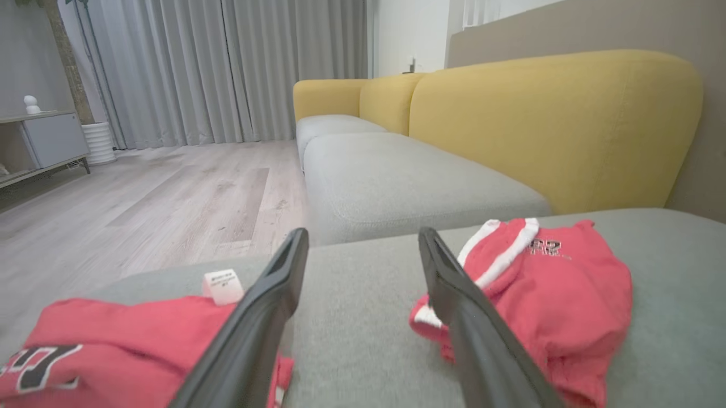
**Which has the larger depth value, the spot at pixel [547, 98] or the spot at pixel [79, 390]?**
the spot at pixel [547, 98]

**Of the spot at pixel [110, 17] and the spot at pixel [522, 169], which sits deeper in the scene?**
the spot at pixel [110, 17]

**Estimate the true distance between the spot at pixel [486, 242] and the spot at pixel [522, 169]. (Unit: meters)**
0.569 m

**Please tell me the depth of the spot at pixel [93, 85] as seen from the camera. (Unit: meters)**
2.716 m

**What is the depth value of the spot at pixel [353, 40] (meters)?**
3.211 m

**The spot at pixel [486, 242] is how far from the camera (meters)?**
0.368 m

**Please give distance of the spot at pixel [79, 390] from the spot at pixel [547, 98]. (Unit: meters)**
0.968 m

